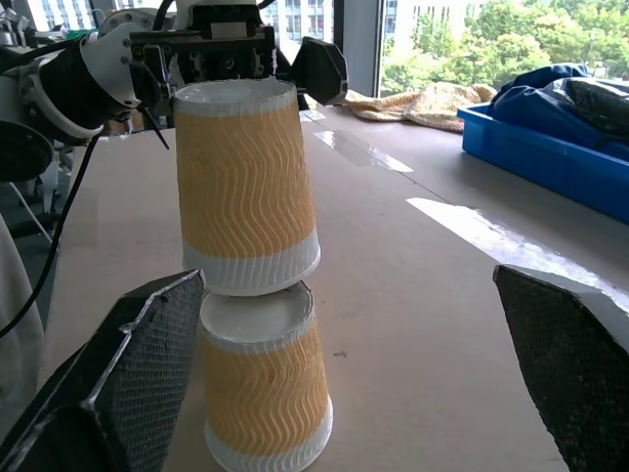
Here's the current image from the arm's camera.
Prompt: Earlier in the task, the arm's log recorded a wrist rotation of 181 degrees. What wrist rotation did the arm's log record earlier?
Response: 181 degrees

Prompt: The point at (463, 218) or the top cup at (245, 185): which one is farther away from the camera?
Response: The point at (463, 218) is the farther one.

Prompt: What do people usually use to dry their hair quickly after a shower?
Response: A hair dryer

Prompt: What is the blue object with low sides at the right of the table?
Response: A plastic bin

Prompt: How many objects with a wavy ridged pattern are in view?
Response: Two

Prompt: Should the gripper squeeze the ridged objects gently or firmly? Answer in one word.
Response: Gently

